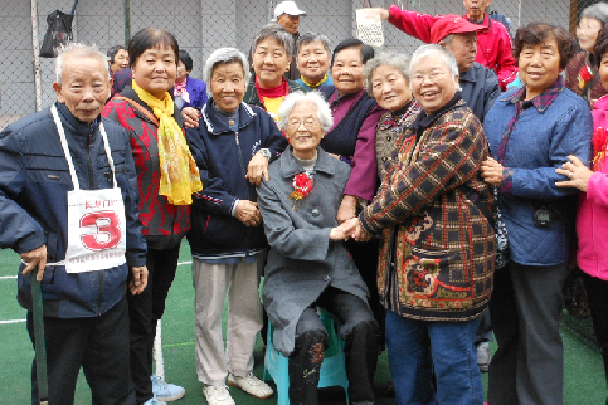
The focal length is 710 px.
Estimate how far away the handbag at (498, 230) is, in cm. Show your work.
Edges: (464, 186), (498, 270)
Real size ≈ 34.8 cm
Size in pixels = sqrt((498 - 464)^2 + (270 - 186)^2) = 91 px
Distance = focal length * real size / size in pixels = 710 * 34.8 / 91 = 271.5 cm
